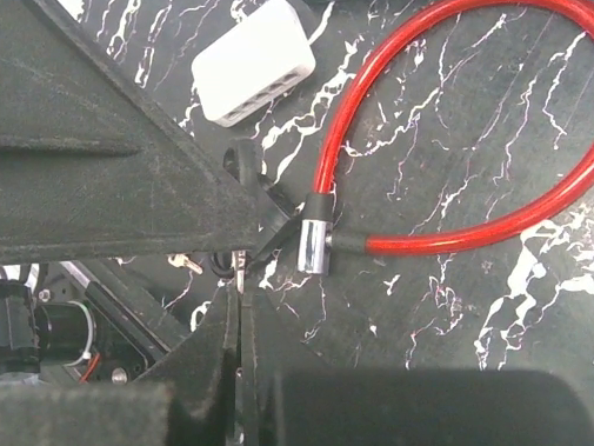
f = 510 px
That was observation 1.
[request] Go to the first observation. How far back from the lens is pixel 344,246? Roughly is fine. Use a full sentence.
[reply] From the lens, pixel 344,246 is about 15 in away.
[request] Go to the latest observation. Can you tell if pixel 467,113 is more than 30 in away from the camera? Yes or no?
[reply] no
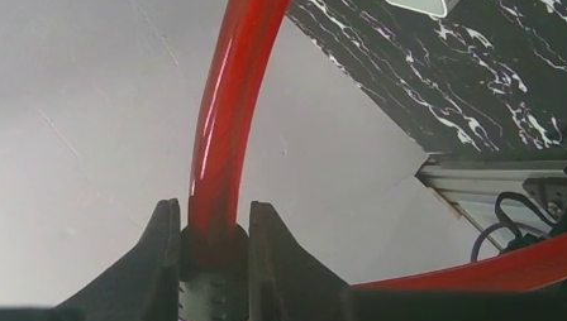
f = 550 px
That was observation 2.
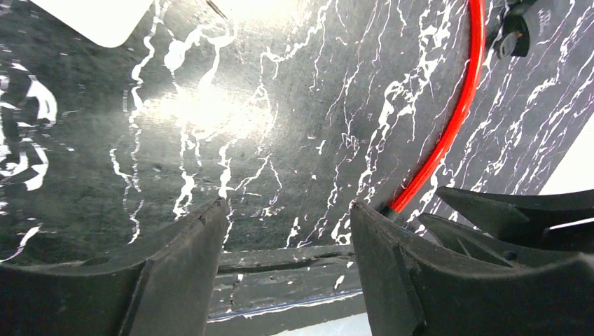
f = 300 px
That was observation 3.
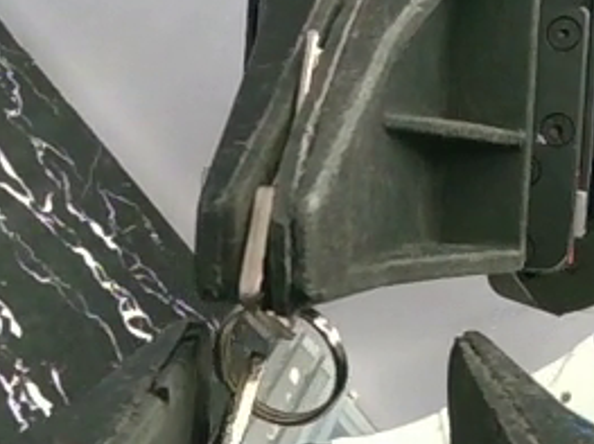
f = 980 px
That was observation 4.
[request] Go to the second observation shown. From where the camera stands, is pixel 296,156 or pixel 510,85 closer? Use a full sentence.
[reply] Of the two, pixel 296,156 and pixel 510,85, the one nearest the camera is pixel 510,85.
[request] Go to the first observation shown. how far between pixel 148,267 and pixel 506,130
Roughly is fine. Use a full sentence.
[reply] Measured point to point, pixel 148,267 and pixel 506,130 are 13 in apart.
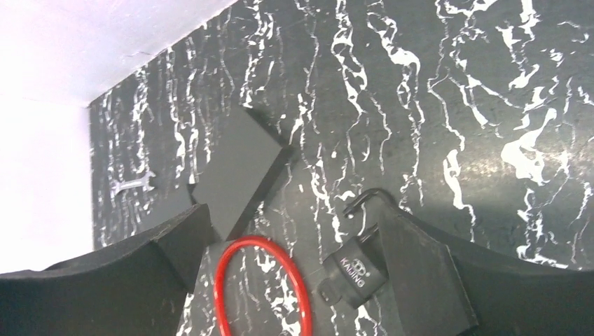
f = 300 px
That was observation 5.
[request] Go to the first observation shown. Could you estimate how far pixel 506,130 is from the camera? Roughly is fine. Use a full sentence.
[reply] The distance from the camera to pixel 506,130 is 14 in.
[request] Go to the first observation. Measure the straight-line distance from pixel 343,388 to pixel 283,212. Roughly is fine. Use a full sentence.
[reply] Measured point to point, pixel 343,388 and pixel 283,212 are 14 in apart.
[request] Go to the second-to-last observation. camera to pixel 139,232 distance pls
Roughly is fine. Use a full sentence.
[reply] Pixel 139,232 sits 33 in from the camera.
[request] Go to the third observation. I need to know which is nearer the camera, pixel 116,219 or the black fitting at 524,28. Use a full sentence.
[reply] Pixel 116,219 and the black fitting at 524,28 differ in depth, and the closer of them is pixel 116,219.
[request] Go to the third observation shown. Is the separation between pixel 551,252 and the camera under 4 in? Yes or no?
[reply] no
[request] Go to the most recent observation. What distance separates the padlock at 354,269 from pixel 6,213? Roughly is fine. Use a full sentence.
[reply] A string stretched from the padlock at 354,269 to pixel 6,213 would measure 31 in.
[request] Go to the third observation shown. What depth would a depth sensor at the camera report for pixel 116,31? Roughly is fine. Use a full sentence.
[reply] Seen from the camera, pixel 116,31 lies at a depth of 7 in.
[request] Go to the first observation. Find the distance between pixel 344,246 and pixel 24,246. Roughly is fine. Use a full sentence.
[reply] The direct distance between pixel 344,246 and pixel 24,246 works out to 11 in.
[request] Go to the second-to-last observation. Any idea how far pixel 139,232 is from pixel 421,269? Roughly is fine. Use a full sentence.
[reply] Pixel 139,232 and pixel 421,269 sit about 27 in from each other.
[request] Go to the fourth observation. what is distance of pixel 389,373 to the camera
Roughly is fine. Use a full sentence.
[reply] Pixel 389,373 sits 36 in from the camera.
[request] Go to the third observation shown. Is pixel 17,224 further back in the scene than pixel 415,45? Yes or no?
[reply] no
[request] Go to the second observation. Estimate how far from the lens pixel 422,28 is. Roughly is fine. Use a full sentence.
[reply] Measured from the camera, pixel 422,28 is 21 in away.
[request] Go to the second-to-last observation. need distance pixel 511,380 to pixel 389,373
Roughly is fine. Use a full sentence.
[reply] Between pixel 511,380 and pixel 389,373, the distance is 32 in.
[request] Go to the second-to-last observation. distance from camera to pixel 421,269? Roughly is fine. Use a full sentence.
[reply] The distance between the camera and pixel 421,269 comes out to 6 in.
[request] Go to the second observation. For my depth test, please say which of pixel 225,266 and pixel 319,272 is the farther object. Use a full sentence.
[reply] Of pixel 225,266 and pixel 319,272, the one sitting further away is pixel 225,266.
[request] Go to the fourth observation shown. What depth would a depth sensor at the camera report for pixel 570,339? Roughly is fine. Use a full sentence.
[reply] Measured from the camera, pixel 570,339 is 33 in away.
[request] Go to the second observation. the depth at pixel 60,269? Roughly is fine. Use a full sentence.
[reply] The distance between the lens and pixel 60,269 is 28 in.
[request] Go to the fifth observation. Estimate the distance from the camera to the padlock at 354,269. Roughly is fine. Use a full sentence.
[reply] In camera coordinates, the padlock at 354,269 has a depth of 12 in.
